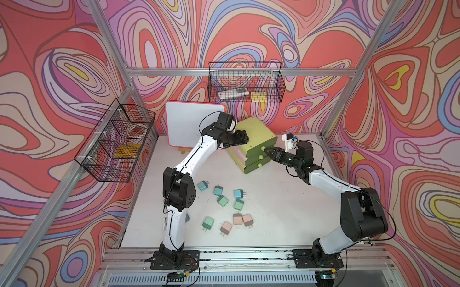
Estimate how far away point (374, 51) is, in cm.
81.7
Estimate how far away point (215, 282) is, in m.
0.704
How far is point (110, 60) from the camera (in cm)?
81.1
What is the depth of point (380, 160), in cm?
78.4
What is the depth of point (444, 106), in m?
0.547
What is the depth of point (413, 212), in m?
0.643
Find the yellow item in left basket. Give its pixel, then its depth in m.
(122, 151), 0.732 m
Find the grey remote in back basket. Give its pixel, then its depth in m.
(242, 91), 0.897 m
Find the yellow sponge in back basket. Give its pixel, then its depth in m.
(256, 95), 0.920 m
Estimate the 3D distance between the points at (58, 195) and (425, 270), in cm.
125.0
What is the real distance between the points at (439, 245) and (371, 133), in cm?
47.5
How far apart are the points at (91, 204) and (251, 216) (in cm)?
68.5
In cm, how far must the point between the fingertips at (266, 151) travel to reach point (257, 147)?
5.1
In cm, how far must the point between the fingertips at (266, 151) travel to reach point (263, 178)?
21.1
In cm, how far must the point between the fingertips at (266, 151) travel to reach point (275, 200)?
26.8
